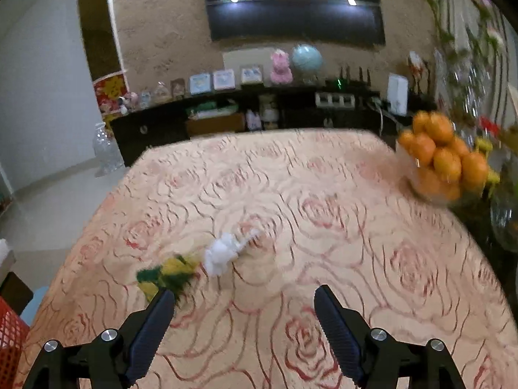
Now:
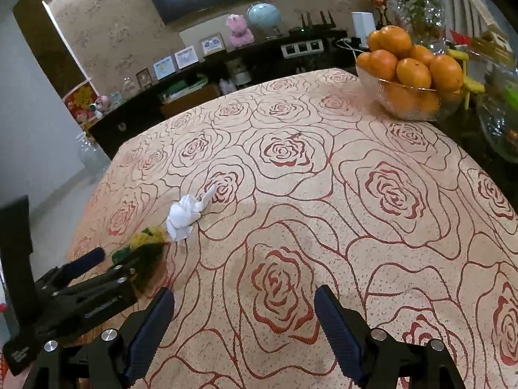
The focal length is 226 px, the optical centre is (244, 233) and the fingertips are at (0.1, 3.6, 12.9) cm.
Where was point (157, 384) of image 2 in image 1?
out of view
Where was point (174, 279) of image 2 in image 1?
[204, 314]
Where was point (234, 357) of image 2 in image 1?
out of view
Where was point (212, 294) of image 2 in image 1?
[244, 337]
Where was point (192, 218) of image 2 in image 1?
[231, 257]
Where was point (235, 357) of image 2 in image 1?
out of view
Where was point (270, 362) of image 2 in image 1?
out of view
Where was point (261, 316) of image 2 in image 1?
[291, 364]
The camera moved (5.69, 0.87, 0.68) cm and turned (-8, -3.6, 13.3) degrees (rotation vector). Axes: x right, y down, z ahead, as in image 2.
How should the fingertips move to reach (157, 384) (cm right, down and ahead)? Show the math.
In image 1: out of view, so can't triangulate
Estimated depth ≈ 14.7 cm
Right of the camera ≈ -7.3 cm
Down from the camera ≈ 12.6 cm
From the fingertips = (right, down, depth) − fingertips = (-7.3, 12.6, 14.7) − (0.1, 3.6, 12.9) = (-7.4, 9.0, 1.8) cm
Would the fingertips close on that exact spot? no
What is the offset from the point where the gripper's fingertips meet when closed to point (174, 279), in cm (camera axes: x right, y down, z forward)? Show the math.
In image 1: (204, 314)
Lens distortion: small
Corrected for the turn = (204, 314) rotated by (8, 3.6, -13.3) degrees = (235, 285)
Disparity in x = 235 − 174 = 61 px
Pixels from centre = 235 − 244 = -9 px
Depth = (focal length × move right − pixels from centre × move ahead) ÷ disparity = (226 × 5.69 − (-9) × 0.68) ÷ 61 = (1285.94 − (-6.12)) ÷ 61 = 1292.06 ÷ 61 = 21.2 cm
Right of the camera ≈ -6.9 cm
Down from the camera ≈ 4.5 cm
From the fingertips = (right, down, depth) − fingertips = (-6.9, 4.5, 21.2) − (0.1, 3.6, 12.9) = (-7.0, 0.9, 8.3) cm
Would the fingertips close on that exact spot? no
